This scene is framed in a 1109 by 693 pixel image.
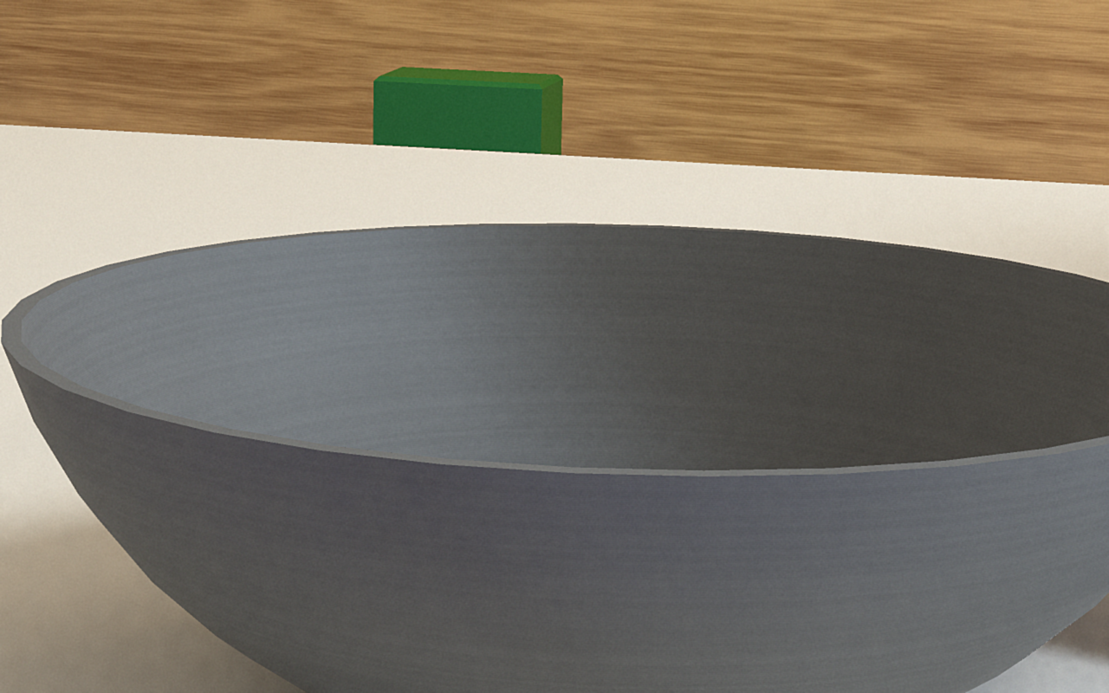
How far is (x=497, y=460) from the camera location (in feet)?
1.801

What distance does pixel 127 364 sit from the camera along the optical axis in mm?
508

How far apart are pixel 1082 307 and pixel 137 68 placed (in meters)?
2.784

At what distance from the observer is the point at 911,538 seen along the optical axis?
1.298 ft

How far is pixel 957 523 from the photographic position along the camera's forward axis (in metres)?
0.397

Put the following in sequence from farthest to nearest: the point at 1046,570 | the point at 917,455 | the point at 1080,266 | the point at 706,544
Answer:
the point at 1080,266
the point at 917,455
the point at 1046,570
the point at 706,544

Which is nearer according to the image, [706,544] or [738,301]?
[706,544]

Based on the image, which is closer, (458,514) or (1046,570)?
(458,514)

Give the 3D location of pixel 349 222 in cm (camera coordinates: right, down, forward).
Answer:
(-6.1, -3.7, 91.8)

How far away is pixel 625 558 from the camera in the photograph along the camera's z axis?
1.279ft

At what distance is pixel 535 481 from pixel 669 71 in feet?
8.658

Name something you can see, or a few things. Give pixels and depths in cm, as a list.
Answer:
- bowl (590, 392): 55.9 cm

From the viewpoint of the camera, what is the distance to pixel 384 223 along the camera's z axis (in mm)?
918

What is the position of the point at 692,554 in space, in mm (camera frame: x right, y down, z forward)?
(18, 27, 389)

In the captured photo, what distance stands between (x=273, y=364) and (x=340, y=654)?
12.7 centimetres

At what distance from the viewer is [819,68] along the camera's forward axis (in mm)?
2945

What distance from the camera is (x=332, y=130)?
10.375ft

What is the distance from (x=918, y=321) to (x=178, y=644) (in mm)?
145
